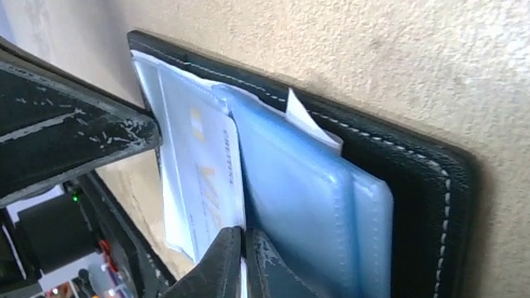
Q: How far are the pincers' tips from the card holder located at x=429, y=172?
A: 7.7 centimeters.
